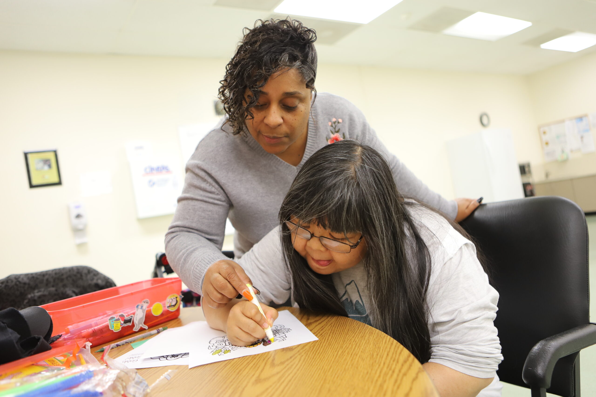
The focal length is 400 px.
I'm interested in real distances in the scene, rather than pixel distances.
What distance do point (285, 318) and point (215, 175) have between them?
482 mm

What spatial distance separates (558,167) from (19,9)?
7.76 meters

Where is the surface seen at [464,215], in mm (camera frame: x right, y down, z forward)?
(490, 50, 1163)

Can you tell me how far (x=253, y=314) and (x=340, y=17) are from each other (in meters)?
3.31

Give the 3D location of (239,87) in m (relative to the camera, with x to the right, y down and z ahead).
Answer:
(-0.15, -0.29, 1.02)

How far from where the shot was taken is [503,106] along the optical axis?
6547mm

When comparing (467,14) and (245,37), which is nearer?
(245,37)

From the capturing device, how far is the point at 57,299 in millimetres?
1588

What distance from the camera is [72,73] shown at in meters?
3.37

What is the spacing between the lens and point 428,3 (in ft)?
11.4

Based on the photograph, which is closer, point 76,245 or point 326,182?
point 326,182

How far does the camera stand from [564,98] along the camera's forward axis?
261 inches

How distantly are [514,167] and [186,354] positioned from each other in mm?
5635

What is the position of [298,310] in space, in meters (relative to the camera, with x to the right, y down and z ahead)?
(0.00, 0.29, 1.03)

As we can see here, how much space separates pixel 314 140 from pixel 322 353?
736 millimetres

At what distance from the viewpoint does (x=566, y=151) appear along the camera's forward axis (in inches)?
266

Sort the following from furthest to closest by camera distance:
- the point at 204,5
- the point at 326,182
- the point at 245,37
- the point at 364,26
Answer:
the point at 364,26 > the point at 204,5 > the point at 245,37 > the point at 326,182

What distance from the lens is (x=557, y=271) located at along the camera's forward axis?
92 centimetres

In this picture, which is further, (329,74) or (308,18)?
(329,74)

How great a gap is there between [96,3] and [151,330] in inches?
101

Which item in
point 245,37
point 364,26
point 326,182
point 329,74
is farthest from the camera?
point 329,74

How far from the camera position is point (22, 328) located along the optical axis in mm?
669

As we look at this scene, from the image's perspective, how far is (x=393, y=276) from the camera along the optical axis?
2.74ft
